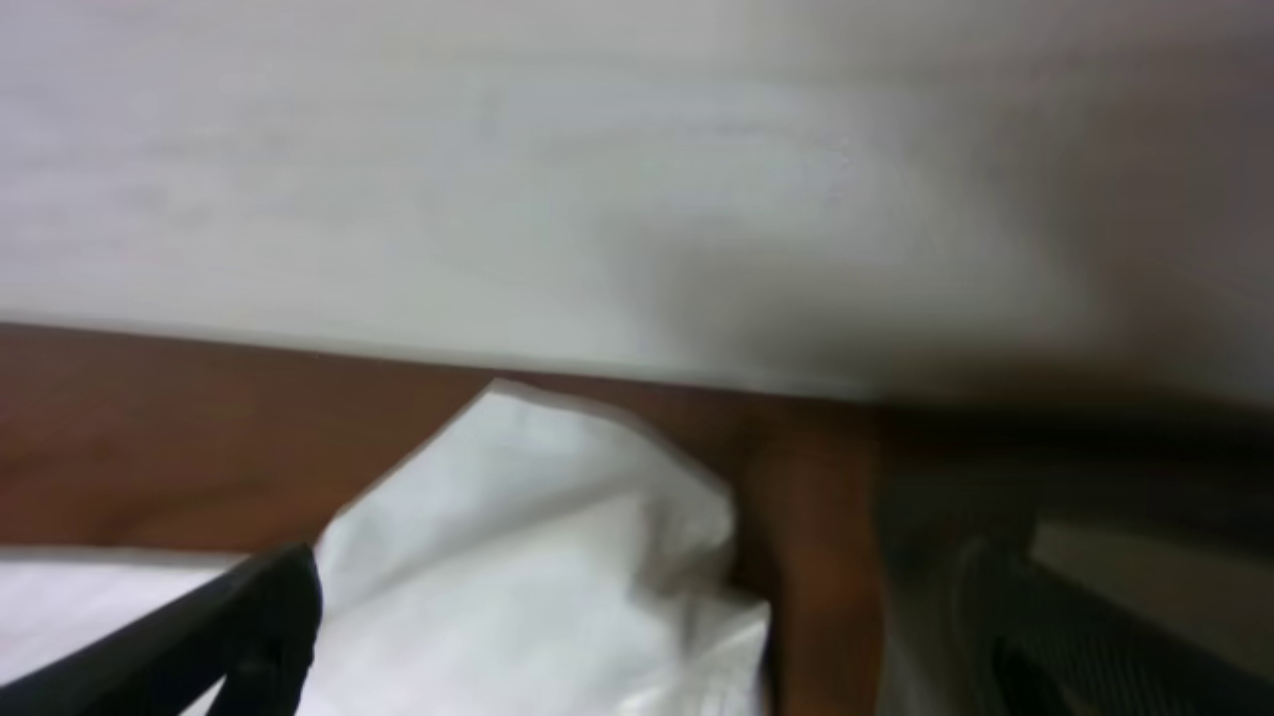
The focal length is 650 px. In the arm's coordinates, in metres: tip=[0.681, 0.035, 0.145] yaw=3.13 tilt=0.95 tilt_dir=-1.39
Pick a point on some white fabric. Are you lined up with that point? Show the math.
White fabric: at (524, 559)
Going straight down, the gripper lands at: (742, 656)
Error right in the picture: about -0.082 m
Error up in the picture: about 0.036 m
Picture right, in the arm's axes = (cos(yaw), sin(yaw)) = (cos(3.13), sin(3.13)) = (-1.000, 0.012)
Picture up, in the arm's axes = (-sin(yaw), cos(yaw)) = (-0.012, -1.000)
Move = error right * picture right + error up * picture up = -0.082 * (-1.000, 0.012) + 0.036 * (-0.012, -1.000) = (0.082, -0.037) m
New position = tip + move = (0.681, 0.035) + (0.082, -0.037) = (0.763, -0.002) m
Length of the move = sqrt(0.082^2 + (-0.037)^2) = 0.090 m
Lined up (within 0.02 m)? 0.090 >= 0.02, so no
